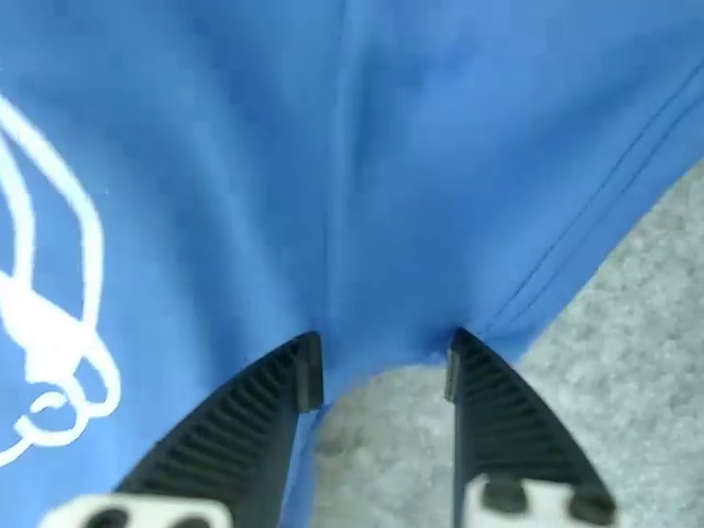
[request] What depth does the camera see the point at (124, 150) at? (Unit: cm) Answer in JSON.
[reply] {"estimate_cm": 12.0}
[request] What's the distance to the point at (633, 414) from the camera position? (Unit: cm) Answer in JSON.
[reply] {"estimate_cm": 16.5}
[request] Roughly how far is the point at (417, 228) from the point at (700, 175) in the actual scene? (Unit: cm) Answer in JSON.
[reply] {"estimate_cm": 8.3}
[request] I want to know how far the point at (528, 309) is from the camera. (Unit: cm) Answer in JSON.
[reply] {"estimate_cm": 12.8}
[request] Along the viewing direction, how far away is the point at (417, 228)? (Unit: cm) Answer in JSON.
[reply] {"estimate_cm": 12.6}
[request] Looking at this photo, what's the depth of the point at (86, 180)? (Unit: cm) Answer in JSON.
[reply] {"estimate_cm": 12.3}
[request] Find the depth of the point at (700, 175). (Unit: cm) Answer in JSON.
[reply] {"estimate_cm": 13.9}
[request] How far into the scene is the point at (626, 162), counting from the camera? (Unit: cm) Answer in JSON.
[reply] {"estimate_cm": 11.6}
